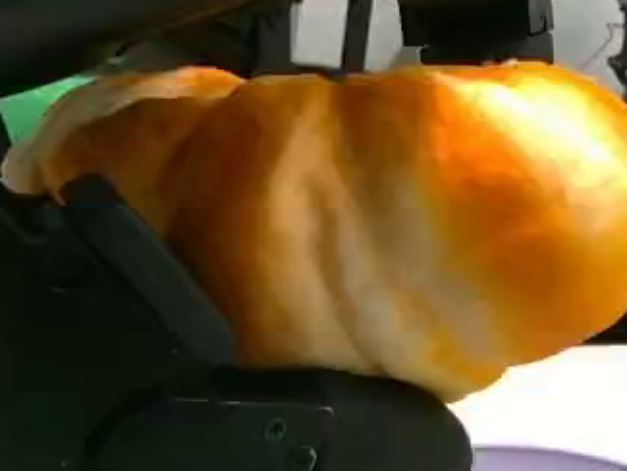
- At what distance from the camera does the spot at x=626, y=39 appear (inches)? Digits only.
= 45.4
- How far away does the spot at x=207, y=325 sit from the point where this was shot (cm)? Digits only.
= 9.8
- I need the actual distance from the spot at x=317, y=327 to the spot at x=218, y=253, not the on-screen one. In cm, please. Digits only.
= 1.6
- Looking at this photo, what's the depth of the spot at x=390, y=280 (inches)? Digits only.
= 4.0
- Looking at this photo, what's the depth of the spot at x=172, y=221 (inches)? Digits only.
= 4.1
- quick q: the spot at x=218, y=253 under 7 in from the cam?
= yes
